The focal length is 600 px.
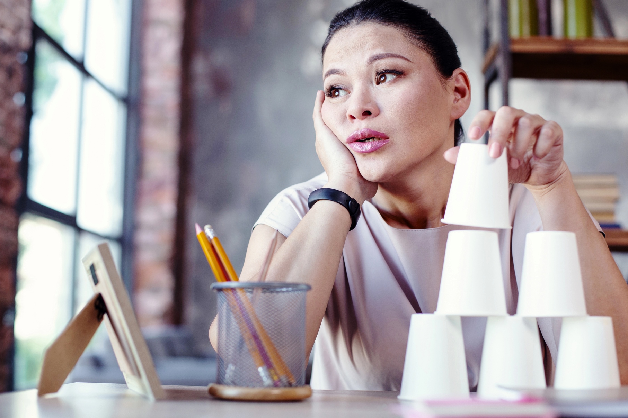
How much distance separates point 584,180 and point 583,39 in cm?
51

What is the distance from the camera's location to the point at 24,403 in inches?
22.2

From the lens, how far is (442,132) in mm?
1153

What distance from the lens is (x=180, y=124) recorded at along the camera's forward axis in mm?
4252

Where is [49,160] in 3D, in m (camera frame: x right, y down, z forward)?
(-1.26, -0.23, 2.89)

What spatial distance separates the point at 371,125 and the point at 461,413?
67 centimetres

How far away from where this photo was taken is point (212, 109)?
4.41 metres

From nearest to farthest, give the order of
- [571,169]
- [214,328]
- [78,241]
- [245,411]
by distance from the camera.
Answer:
1. [245,411]
2. [214,328]
3. [78,241]
4. [571,169]

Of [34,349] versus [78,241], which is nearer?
[34,349]

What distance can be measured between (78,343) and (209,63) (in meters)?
4.00

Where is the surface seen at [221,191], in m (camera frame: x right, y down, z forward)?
(-0.66, -0.13, 4.33)

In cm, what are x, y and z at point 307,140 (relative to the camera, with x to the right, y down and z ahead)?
(-5, -49, 430)

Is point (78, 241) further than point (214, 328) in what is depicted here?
Yes

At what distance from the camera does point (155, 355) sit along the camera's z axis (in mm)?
3277

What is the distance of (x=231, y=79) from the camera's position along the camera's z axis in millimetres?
4413

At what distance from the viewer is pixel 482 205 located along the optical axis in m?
0.64

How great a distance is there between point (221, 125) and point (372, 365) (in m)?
3.55

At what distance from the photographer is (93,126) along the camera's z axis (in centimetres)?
357

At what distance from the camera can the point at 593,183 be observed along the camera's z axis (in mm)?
2123

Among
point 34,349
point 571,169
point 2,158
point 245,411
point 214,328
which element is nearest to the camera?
point 245,411

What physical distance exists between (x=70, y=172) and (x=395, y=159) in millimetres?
2559

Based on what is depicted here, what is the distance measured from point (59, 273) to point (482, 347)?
252 centimetres

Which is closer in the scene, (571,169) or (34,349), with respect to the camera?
(34,349)
